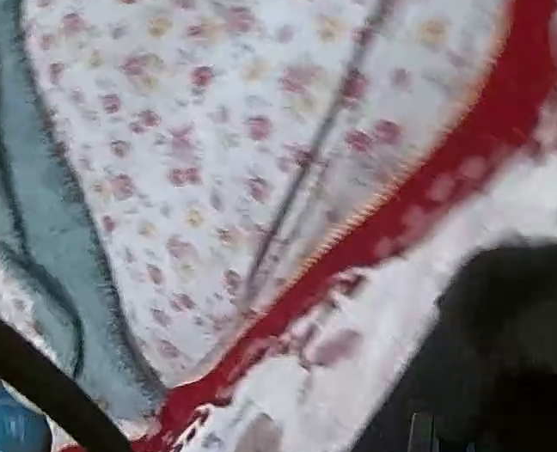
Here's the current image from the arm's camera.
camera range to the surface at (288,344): 438 millimeters
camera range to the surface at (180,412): 684 millimeters
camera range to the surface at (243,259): 580 millimeters
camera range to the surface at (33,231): 786 millimeters
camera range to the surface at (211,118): 567 millimeters
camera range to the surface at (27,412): 1333 millimeters
